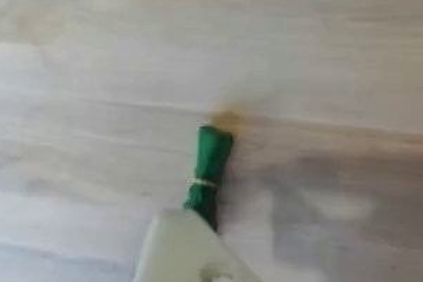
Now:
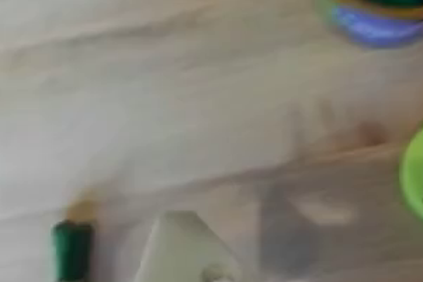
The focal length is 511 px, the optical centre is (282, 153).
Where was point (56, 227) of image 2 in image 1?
[203, 129]
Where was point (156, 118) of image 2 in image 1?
[321, 55]
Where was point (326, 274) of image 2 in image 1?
out of view
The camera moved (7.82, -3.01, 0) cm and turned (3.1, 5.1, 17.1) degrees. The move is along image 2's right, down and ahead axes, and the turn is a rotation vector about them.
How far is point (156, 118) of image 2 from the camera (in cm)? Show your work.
Same point in image 1: (321, 55)
Lens distortion: small
Corrected for the turn = (321, 55) rotated by (-3.1, -5.1, -17.1) degrees = (250, 83)
Shift in x = 250 - 156 = 94 px
Pixels from centre = 250 - 282 = -32 px
Depth = (focal length · move right - pixels from centre · move ahead) / shift = (511 · 7.82 - (-32) · 0) / 94 = (3996.02 - 0) / 94 = 3996.02 / 94 = 42.5 cm
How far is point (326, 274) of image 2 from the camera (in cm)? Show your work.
Same point in image 1: out of view, so can't triangulate
Depth ≈ 40.5 cm
